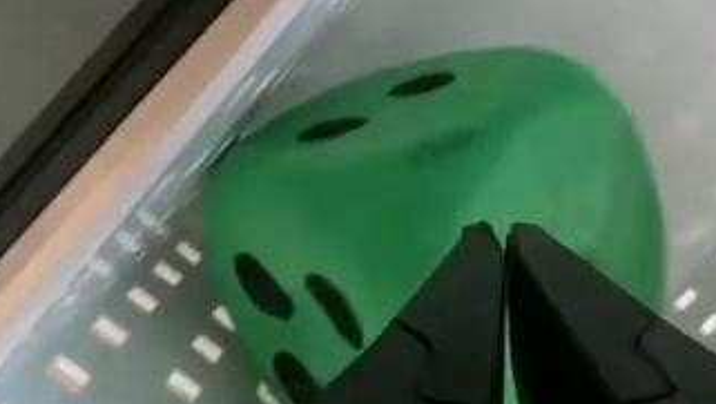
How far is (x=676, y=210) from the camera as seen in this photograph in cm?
22.0

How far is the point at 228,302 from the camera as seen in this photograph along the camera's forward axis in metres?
0.170

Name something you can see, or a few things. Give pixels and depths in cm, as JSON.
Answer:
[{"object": "green die", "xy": [398, 170], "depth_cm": 13.5}]

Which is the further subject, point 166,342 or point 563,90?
point 166,342

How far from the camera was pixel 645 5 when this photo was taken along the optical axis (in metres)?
0.206

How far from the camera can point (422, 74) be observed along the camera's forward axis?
16.0 cm

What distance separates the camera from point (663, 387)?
0.060m

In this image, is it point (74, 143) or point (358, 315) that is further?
point (74, 143)

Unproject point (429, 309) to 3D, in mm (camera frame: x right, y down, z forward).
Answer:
(8, 11, 78)

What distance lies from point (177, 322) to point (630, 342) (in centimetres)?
13.7

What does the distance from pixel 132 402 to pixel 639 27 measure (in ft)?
0.547

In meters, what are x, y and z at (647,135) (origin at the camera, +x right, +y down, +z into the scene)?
(0.090, -0.021, 0.215)

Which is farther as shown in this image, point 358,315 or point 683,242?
point 683,242

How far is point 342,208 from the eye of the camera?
0.139 metres

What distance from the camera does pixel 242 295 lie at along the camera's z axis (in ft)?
0.539

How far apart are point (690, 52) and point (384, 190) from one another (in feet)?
0.421

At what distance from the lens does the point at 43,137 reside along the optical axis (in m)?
0.232

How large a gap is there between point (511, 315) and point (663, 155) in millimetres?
147
